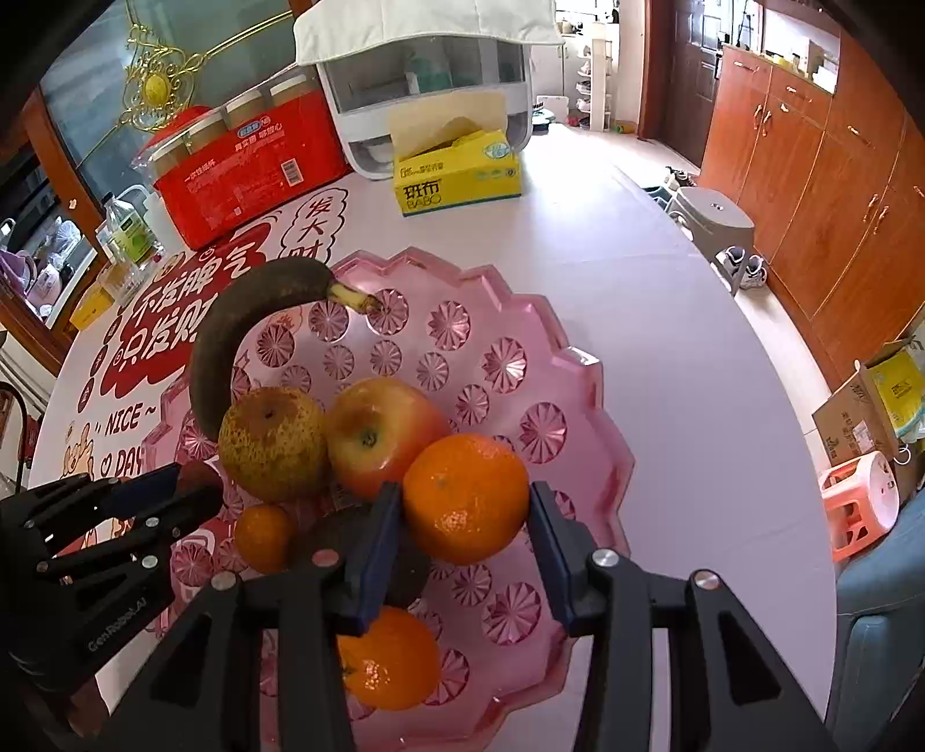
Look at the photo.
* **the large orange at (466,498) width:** 0.039 meters
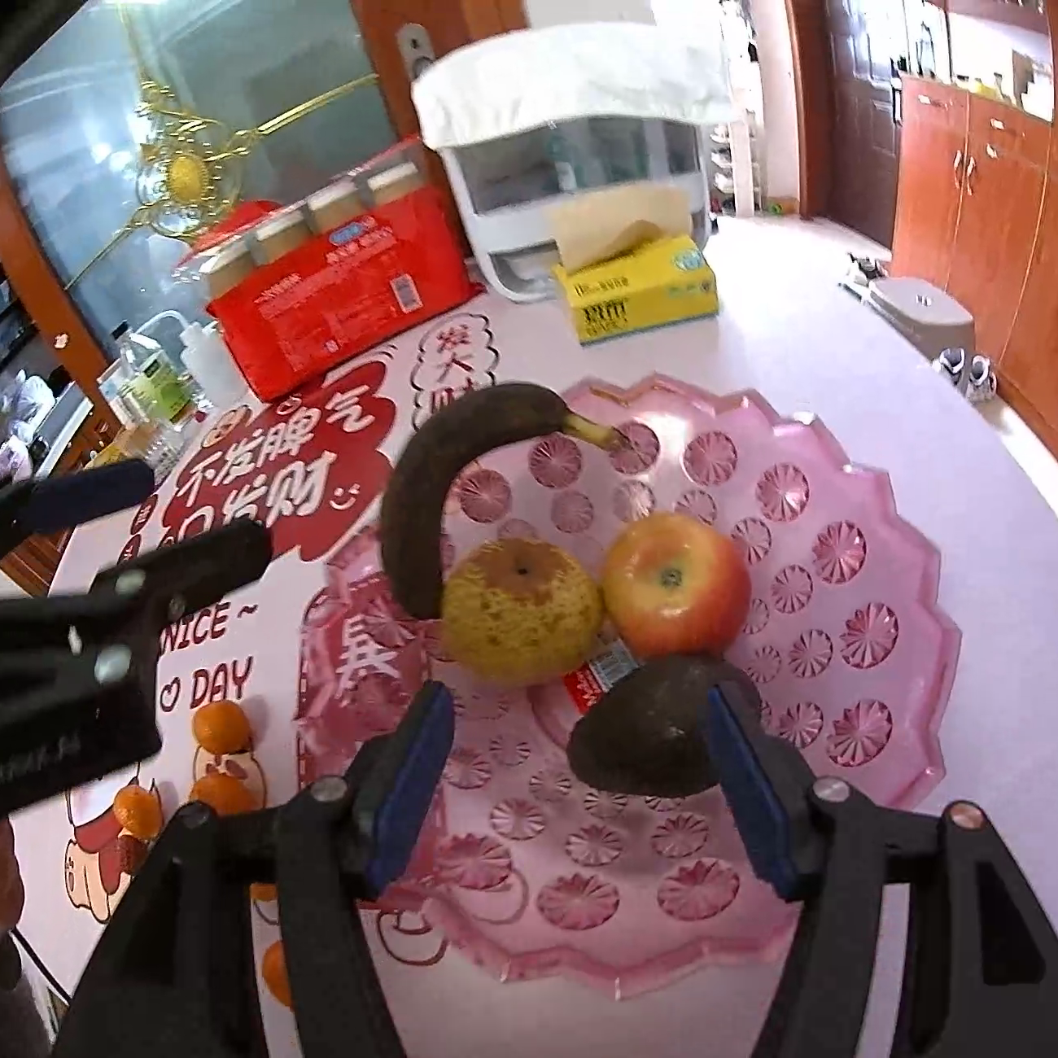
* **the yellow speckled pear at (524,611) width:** 0.069 meters
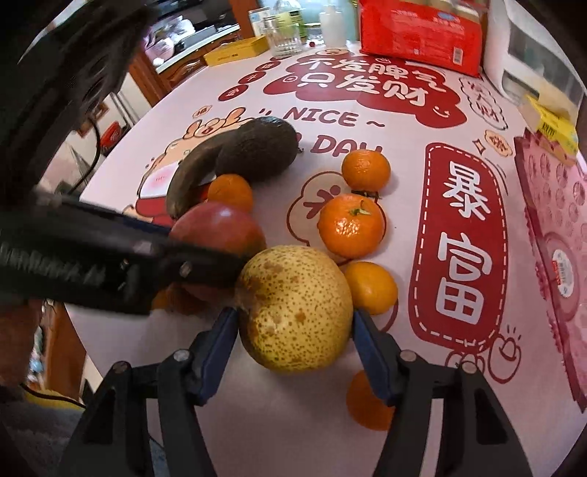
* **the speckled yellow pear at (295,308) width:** 0.055 meters
